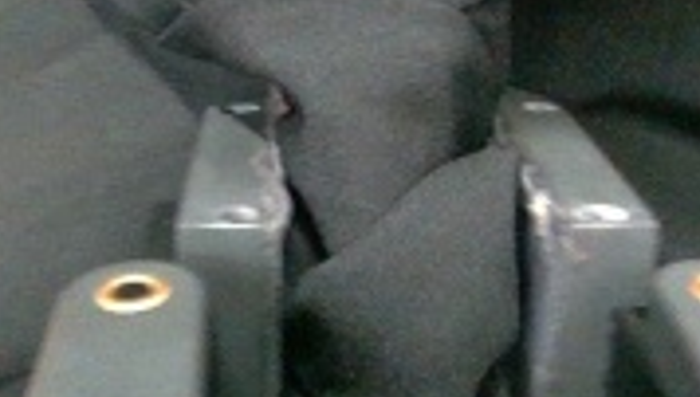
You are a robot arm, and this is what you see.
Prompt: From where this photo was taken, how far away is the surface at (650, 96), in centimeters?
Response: 14.6 cm

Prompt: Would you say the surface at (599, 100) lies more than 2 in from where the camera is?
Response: yes

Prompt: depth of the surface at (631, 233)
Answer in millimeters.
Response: 70 mm

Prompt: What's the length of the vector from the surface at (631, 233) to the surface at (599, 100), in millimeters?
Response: 81 mm

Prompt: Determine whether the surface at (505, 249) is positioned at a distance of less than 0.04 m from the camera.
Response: no

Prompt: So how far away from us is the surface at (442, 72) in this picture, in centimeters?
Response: 8.6 cm

